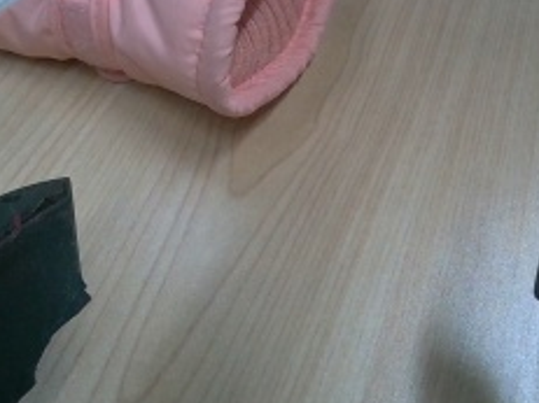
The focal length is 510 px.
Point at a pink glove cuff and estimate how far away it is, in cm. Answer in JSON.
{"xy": [187, 5], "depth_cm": 12.5}
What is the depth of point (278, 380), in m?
0.11
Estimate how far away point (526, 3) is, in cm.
18.0
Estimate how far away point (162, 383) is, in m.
0.11
